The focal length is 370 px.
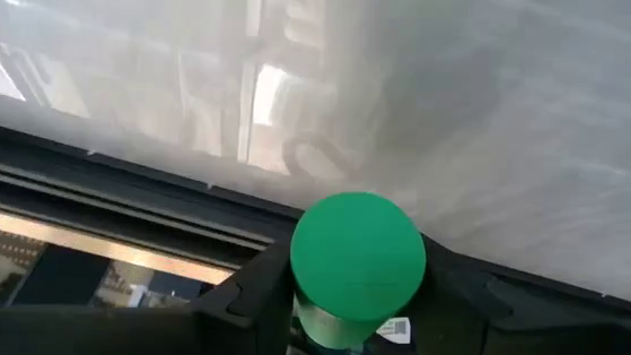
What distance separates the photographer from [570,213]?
0.141 metres

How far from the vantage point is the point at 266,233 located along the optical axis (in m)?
0.178

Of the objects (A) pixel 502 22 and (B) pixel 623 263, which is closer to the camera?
(A) pixel 502 22

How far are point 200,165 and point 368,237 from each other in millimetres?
105

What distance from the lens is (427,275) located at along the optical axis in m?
0.095

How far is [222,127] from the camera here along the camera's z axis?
0.139 metres

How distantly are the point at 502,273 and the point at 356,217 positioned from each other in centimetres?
13.3

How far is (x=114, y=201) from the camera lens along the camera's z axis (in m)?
0.176

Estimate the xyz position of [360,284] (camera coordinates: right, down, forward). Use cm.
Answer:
(1.0, 2.4, 8.2)

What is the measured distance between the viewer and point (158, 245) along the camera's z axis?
0.214 meters

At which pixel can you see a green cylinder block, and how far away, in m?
[356,267], 0.083 m

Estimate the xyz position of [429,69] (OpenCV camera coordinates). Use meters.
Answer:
(0.031, -0.030, 0.101)

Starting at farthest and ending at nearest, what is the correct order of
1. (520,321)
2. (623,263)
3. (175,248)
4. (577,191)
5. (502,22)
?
1. (175,248)
2. (623,263)
3. (577,191)
4. (502,22)
5. (520,321)

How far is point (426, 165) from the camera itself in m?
0.136

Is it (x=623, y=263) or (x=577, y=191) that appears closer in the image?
(x=577, y=191)

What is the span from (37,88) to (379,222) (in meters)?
0.142

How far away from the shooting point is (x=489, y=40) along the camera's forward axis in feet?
0.299

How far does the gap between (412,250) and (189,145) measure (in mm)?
107
